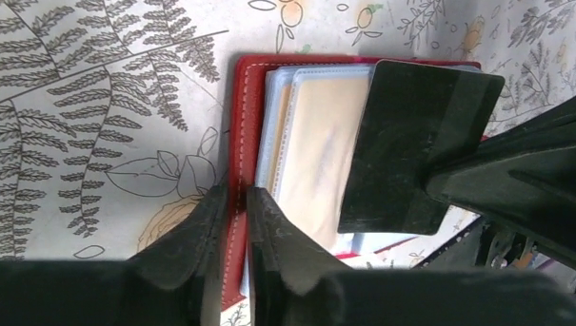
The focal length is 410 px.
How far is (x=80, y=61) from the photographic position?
10.2 cm

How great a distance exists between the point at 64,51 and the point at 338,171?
0.118 metres

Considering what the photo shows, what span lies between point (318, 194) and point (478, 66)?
5.05 inches

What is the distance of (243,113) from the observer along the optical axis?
139 mm

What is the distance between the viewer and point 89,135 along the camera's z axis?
112mm

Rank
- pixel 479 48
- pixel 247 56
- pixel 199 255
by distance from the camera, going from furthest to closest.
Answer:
pixel 479 48, pixel 247 56, pixel 199 255

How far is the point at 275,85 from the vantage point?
0.135 meters

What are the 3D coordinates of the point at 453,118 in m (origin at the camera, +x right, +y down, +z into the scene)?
(0.070, -0.019, 0.183)

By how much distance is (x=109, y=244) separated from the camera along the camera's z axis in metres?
0.129

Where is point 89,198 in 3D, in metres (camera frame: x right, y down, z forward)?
(-0.060, 0.011, 0.119)

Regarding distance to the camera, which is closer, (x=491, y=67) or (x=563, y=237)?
(x=563, y=237)

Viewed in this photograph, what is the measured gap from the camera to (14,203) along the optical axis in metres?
0.105

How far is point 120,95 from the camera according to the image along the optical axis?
11.3cm

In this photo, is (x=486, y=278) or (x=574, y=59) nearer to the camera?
(x=486, y=278)

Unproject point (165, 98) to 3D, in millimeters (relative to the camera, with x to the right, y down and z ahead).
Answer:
(-38, -20, 123)

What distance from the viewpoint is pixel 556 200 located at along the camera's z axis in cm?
19.0

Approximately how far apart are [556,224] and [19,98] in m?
0.214

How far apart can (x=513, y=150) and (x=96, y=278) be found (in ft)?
0.612

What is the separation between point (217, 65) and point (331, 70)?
0.143ft

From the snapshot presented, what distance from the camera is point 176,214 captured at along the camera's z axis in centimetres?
14.3

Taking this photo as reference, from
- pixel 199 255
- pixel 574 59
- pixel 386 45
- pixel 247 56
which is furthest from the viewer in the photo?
pixel 574 59

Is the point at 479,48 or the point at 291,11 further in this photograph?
the point at 479,48

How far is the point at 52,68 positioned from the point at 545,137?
0.604 feet
